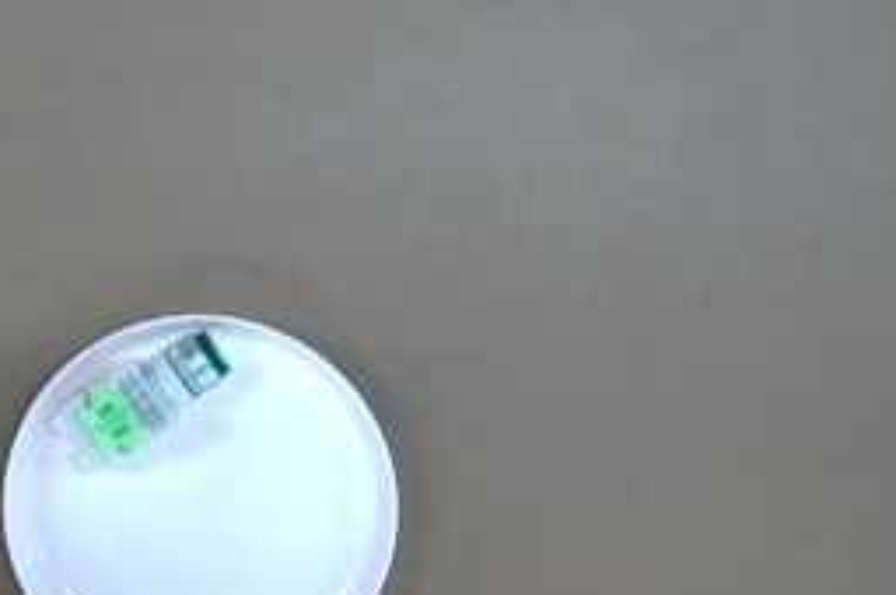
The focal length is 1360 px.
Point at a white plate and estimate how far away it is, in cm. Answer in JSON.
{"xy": [204, 568], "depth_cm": 65.5}
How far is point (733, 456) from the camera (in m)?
0.651
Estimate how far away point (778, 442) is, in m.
0.650
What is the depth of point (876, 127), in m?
0.625
